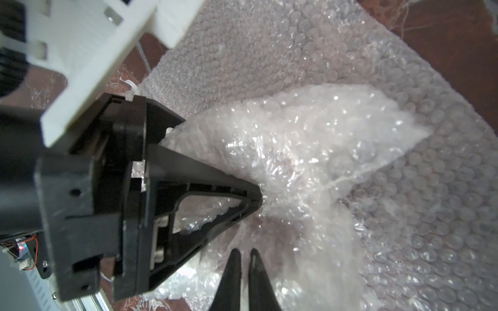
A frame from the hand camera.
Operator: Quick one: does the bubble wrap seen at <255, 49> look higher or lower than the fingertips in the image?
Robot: The bubble wrap seen at <255, 49> is higher in the image.
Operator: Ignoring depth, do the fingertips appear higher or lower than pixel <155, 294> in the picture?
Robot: In the picture, the fingertips appear higher than pixel <155, 294>.
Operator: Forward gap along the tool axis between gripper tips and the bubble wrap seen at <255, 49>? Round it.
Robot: The bubble wrap seen at <255, 49>: 6 inches.
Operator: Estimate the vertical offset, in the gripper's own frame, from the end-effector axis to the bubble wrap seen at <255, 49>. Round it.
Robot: Go 4 inches up.
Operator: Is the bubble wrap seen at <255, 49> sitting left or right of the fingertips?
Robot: Going by the photo, right.
